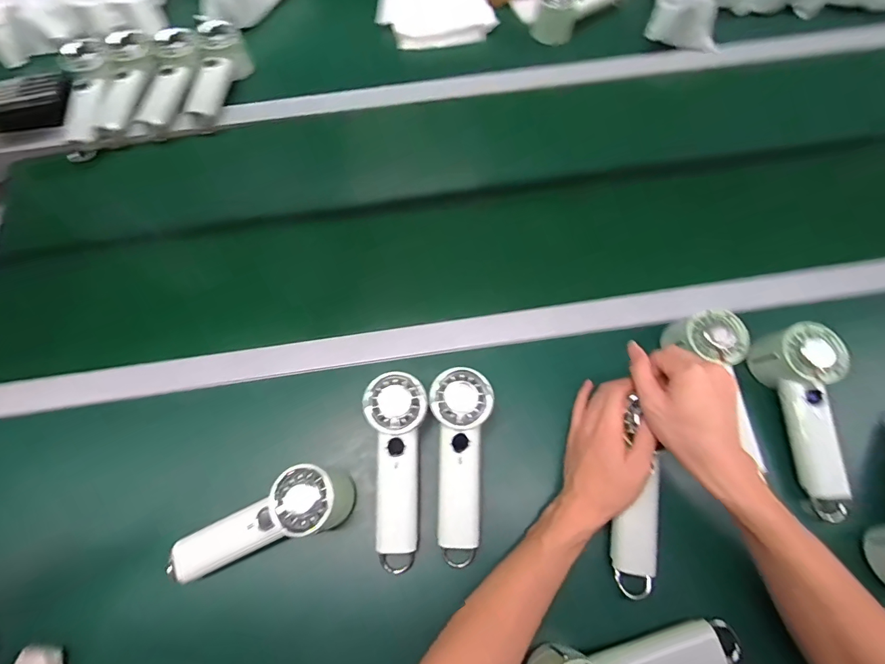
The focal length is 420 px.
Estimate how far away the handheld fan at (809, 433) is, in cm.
46.3
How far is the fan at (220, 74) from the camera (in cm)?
68.6
